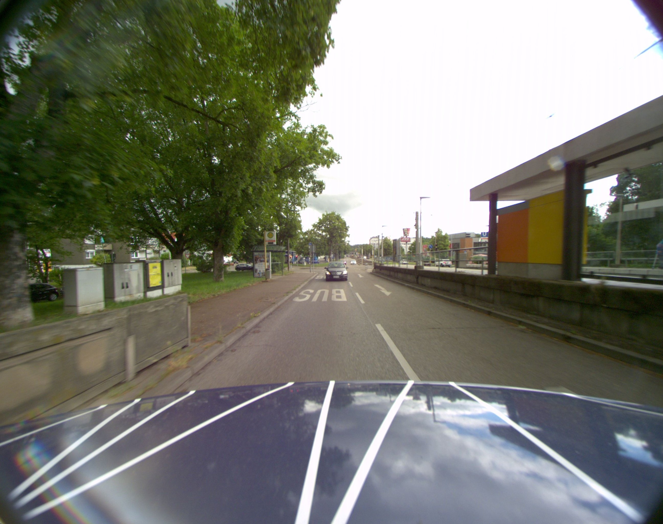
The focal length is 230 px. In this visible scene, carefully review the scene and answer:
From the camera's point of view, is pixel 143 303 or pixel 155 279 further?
pixel 155 279

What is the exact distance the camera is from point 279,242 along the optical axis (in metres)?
32.6

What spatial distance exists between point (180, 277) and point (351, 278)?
1466cm

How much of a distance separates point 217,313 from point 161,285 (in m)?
3.70

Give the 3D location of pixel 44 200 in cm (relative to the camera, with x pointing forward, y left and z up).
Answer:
(391, 484, 107)

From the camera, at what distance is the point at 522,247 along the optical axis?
19.4 feet

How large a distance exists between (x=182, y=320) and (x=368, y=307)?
6048 mm

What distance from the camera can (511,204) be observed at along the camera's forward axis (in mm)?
7664

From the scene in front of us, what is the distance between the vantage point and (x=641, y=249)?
37.5 metres

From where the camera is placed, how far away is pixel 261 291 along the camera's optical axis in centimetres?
1224

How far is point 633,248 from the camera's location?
35951mm

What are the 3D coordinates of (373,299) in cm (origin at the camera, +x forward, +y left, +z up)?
(1032, -178, -154)

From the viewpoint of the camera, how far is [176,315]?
3750 mm

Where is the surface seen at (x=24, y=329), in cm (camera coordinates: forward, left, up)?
(420, 556, -118)

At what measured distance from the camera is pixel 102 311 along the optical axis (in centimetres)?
595

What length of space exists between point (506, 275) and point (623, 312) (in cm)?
292

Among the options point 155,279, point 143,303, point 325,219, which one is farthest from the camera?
point 325,219

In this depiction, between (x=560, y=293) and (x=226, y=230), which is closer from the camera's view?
(x=560, y=293)

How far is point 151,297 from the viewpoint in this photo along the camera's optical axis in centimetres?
846

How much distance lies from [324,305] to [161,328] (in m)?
6.14

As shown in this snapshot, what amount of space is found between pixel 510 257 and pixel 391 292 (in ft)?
21.4

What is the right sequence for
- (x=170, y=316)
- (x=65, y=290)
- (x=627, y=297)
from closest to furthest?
(x=170, y=316) < (x=627, y=297) < (x=65, y=290)

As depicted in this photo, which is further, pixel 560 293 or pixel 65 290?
pixel 65 290
